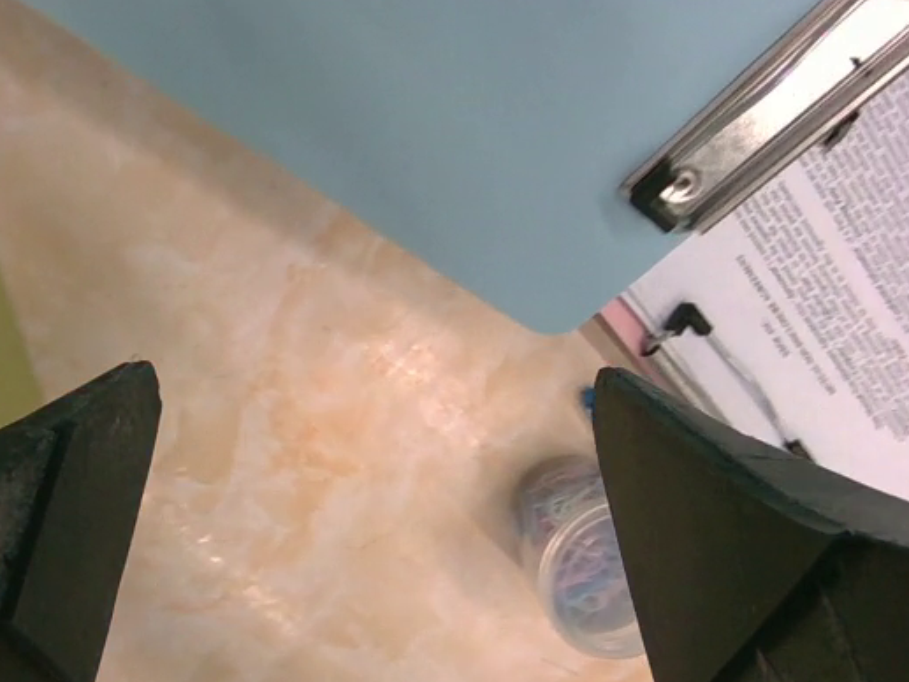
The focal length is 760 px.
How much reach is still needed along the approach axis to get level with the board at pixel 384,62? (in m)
about 0.097 metres
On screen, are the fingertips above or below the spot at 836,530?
above
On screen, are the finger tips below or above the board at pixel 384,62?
below
